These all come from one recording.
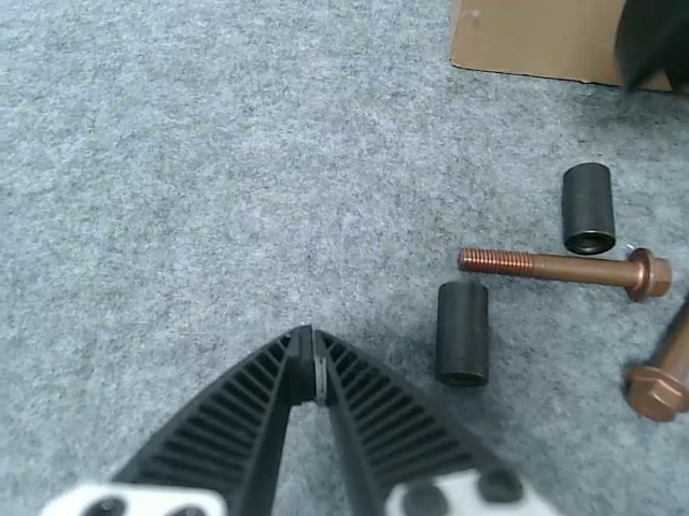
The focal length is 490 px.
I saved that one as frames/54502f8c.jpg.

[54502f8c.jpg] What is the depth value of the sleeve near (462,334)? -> 13.8 cm.
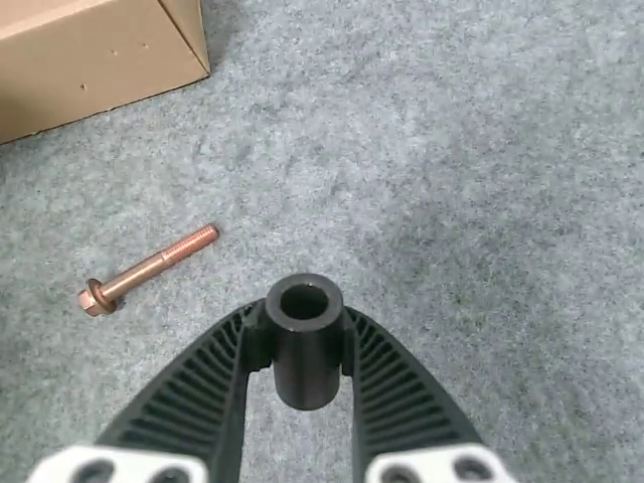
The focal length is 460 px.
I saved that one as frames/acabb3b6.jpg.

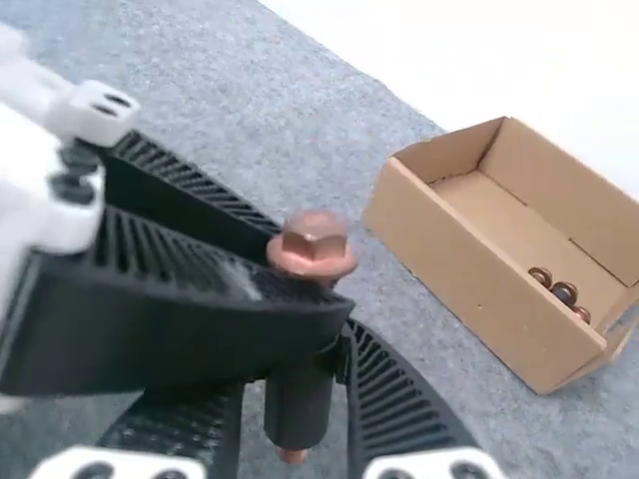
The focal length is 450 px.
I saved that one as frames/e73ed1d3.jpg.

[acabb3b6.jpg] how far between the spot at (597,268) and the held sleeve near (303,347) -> 15.2 cm.
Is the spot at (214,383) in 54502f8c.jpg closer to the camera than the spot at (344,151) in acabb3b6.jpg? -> Yes.
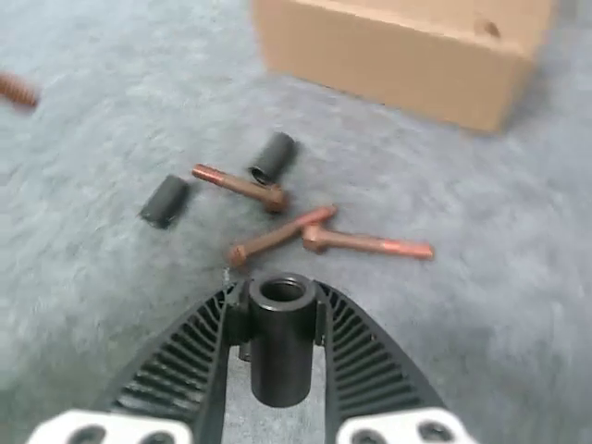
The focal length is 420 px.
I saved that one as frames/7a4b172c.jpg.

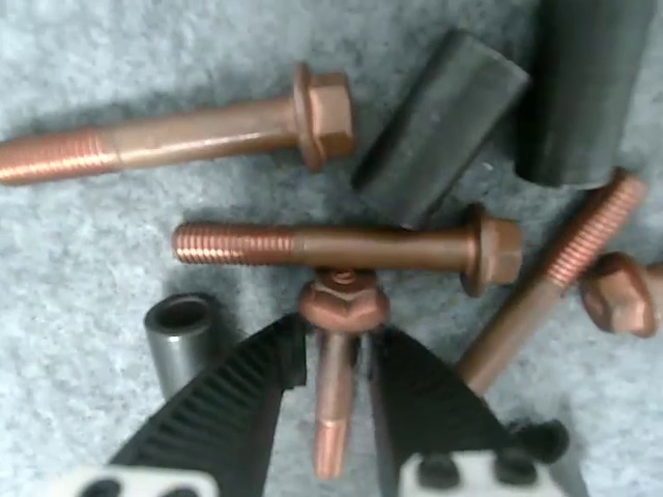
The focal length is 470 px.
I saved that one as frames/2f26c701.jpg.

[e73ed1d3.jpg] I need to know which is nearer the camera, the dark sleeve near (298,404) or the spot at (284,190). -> The dark sleeve near (298,404).
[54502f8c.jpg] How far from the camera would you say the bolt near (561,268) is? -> 14.9 cm.
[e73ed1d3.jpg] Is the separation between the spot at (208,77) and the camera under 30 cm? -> No.
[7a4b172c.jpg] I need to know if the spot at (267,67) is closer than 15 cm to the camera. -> No.
